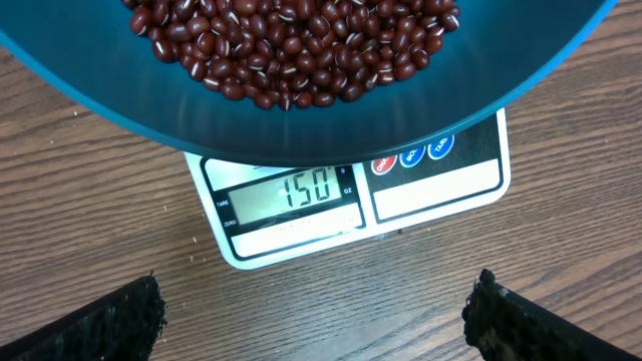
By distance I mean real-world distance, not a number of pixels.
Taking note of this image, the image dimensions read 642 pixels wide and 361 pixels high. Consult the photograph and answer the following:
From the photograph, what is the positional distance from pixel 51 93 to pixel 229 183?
0.103 meters

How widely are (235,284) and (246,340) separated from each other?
0.114 ft

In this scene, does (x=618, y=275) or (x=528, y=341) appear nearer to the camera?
(x=528, y=341)

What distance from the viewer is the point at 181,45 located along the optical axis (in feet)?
0.384

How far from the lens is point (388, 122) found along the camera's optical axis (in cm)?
9.4

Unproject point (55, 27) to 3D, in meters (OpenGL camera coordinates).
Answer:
(-0.065, 0.038, -0.079)

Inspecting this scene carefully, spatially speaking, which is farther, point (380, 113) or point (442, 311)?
point (442, 311)

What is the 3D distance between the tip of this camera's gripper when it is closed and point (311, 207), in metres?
0.070

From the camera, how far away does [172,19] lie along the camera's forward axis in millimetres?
114

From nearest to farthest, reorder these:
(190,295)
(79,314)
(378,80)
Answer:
(79,314) < (378,80) < (190,295)

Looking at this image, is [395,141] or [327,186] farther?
[327,186]

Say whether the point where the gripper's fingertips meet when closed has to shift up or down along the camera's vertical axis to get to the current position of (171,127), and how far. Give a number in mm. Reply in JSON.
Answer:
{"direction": "up", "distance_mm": 46}

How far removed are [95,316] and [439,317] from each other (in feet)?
0.582

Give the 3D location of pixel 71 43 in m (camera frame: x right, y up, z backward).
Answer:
(-0.062, 0.034, -0.080)

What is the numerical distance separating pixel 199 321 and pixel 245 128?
0.447 feet

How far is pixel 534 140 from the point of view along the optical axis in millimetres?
180

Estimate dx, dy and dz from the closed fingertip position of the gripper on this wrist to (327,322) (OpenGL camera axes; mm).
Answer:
(4, -48, -93)

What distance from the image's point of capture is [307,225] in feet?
0.537

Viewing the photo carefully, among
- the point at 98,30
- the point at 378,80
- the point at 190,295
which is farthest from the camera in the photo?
the point at 190,295

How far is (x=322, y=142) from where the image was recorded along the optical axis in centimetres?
8.8

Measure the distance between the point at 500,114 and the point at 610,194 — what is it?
9.5 centimetres

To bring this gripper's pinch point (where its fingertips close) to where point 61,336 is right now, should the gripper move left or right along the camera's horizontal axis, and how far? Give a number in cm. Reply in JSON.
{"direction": "left", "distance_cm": 4.9}

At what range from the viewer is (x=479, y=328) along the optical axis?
0.315 ft

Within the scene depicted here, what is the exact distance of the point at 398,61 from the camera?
0.401 feet

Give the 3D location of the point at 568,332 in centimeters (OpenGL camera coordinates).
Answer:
(4.9, -3.0, -6.4)

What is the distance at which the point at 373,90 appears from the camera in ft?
0.407

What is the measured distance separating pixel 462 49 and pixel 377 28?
3.1 centimetres
